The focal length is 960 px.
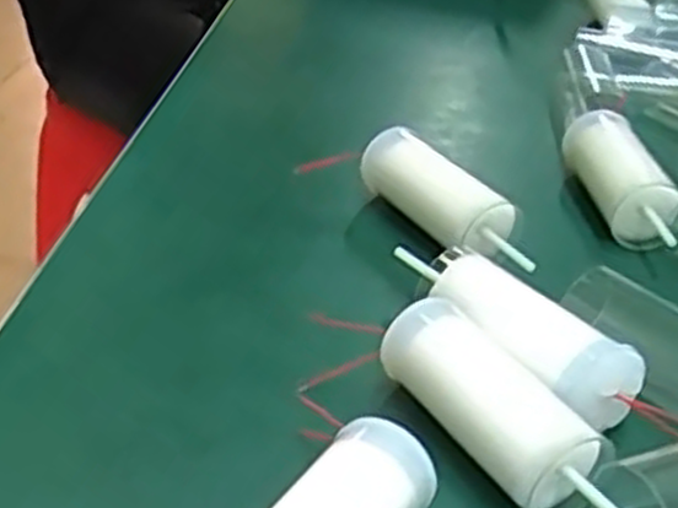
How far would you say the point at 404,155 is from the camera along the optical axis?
286 mm

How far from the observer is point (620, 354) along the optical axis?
0.204 metres

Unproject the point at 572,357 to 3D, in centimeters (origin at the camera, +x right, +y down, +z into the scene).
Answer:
(4.9, 2.2, 20.5)

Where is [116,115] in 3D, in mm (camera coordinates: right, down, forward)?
(-239, -148, 1019)

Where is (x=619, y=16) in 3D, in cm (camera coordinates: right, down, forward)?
(11.9, -10.1, 42.4)

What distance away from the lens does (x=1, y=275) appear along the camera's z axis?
1.548 m

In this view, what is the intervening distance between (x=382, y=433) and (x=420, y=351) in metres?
0.035

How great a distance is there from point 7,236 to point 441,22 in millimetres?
1476

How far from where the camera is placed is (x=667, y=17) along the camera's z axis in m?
0.428

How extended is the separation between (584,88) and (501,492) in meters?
0.223

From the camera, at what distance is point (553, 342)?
209 mm

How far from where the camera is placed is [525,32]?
0.429m

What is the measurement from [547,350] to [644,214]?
88mm

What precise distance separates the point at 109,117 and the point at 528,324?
2.875 ft

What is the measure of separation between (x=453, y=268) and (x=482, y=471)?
0.058 m

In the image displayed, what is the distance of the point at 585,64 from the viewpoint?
385 mm

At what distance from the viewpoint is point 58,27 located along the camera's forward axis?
102.8 cm

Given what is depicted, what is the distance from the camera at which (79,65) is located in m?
1.028
